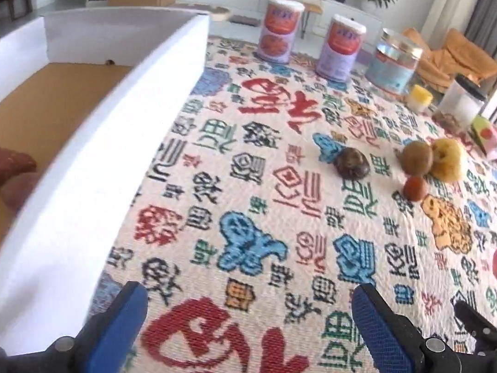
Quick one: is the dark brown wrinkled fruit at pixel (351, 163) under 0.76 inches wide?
no
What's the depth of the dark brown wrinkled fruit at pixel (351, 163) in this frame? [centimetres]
29.6
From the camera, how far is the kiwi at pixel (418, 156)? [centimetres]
31.7
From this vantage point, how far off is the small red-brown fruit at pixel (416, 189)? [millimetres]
291
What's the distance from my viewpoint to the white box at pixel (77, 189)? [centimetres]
13.9
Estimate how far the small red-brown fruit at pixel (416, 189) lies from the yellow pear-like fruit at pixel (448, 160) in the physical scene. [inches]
3.5
